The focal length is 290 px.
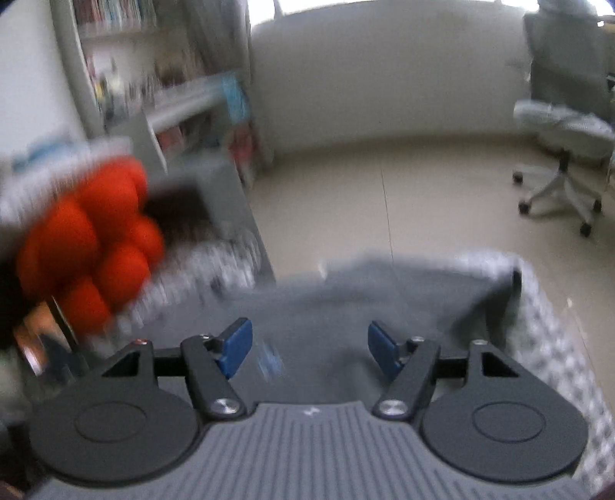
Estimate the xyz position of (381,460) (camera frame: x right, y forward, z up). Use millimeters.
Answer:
(14, 43, -39)

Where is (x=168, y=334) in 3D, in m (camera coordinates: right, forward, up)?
(-0.207, 0.373, -0.117)

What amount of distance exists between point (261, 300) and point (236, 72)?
181.3 cm

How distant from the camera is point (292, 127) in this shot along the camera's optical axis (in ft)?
6.40

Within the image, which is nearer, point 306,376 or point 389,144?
point 306,376

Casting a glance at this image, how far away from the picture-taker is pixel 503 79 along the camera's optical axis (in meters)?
1.38

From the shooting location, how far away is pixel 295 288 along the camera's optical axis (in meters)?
0.41

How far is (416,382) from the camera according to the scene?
0.223ft

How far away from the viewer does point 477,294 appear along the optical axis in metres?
0.30

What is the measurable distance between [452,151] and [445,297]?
5.580 feet

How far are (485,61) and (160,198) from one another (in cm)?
211.7

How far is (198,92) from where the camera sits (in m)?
1.21

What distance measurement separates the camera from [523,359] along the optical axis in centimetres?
23.4

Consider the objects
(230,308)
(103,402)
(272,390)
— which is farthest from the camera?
(230,308)

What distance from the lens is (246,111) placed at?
1.57m

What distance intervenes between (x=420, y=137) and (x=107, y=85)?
198.1 cm

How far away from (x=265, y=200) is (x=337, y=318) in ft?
4.61

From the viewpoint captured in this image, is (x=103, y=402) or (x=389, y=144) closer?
(x=103, y=402)

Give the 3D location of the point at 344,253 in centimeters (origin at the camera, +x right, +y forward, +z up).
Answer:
(13.9, 113.2, 0.7)

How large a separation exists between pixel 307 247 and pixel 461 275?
904mm

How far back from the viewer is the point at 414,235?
43.67 inches

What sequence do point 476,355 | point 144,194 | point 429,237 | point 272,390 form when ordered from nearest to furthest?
1. point 476,355
2. point 272,390
3. point 144,194
4. point 429,237

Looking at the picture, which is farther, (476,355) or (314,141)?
(314,141)
